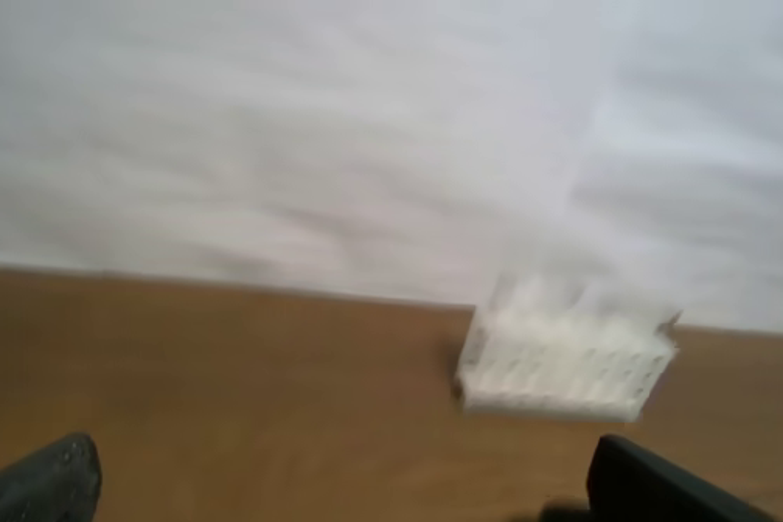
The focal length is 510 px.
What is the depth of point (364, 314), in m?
0.619
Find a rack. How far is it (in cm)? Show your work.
Position in the image: (567, 365)
Endpoints: (466, 339), (675, 354)
Apparent span = sqrt((675 - 466)^2 + (354 - 339)^2) = 210 px
Actual span ≈ 19.2 cm
Distance from the camera = focal length * actual span / apparent span = 510 * 19.2 / 210 = 46.6 cm
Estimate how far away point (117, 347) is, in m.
0.515
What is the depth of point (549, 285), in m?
0.591
